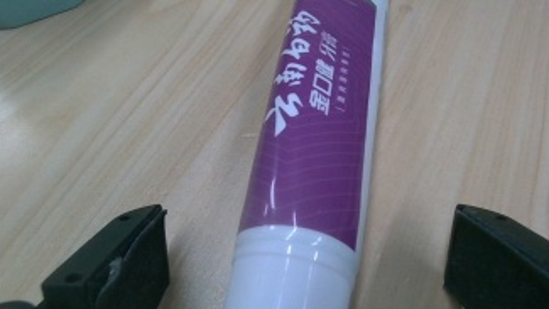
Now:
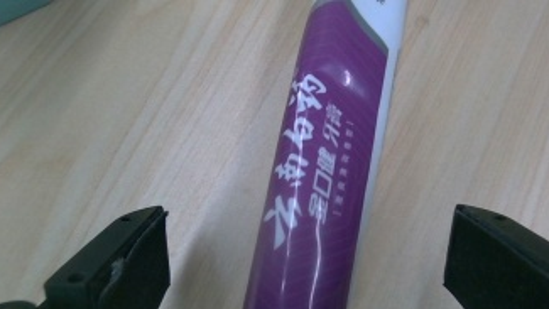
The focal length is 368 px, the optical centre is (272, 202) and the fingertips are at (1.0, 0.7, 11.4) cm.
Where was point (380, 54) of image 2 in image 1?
[369, 7]
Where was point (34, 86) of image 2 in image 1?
[49, 63]
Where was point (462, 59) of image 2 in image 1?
[448, 32]
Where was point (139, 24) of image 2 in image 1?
[150, 19]
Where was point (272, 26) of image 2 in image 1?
[270, 15]
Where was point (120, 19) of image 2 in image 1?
[134, 16]
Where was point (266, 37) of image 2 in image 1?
[264, 23]
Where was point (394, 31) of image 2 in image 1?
out of view
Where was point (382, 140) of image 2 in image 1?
[381, 66]
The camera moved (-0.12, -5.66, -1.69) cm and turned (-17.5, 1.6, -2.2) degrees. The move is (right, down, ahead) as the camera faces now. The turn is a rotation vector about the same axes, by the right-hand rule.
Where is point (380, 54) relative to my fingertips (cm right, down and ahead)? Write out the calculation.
In image 1: (369, 7)
Lens distortion: small
With the camera's turn undone = (369, 7) rotated by (17.5, -1.6, 2.2) degrees = (393, -163)
Parallax in y = -163 - 54 = -217 px
Pixels from centre = -163 - 202 = -365 px
Depth = (focal length * move down - pixels from centre * move ahead) / parallax = (368 * (-5.66) - (-365) * (-1.69)) / (-217) = (-2082.88 - 616.85) / (-217) = -2699.73 / (-217) = 12.4 cm
Right of the camera = (x - centre x) * depth / focal length = (380 - 272) * 12.4 / 368 = 3.6 cm
Down from the camera = (y - centre y) * depth / focal length = (54 - 202) * 12.4 / 368 = -5.0 cm
From the fingertips = (right, down, depth) - fingertips = (3.6, -5.0, 12.4) - (1.0, 0.7, 11.4) = (2.6, -5.7, 1.0) cm
If I closed now, would that point be between the fingertips? no
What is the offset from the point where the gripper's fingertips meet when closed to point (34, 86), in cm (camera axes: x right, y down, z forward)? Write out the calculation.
In image 1: (49, 63)
Lens distortion: small
With the camera's turn undone = (49, 63) rotated by (17.5, -1.6, 2.2) degrees = (-2, -104)
Parallax in y = -104 - 86 = -190 px
Pixels from centre = -104 - 202 = -306 px
Depth = (focal length * move down - pixels from centre * move ahead) / parallax = (368 * (-5.66) - (-306) * (-1.69)) / (-190) = (-2082.88 - 517.14) / (-190) = -2600.02 / (-190) = 13.7 cm
Right of the camera ~ -9.0 cm
Down from the camera ~ -4.4 cm
From the fingertips = (right, down, depth) - fingertips = (-9.0, -4.4, 13.7) - (1.0, 0.7, 11.4) = (-10.0, -5.1, 2.3) cm
If I closed now, would that point be between the fingertips? no
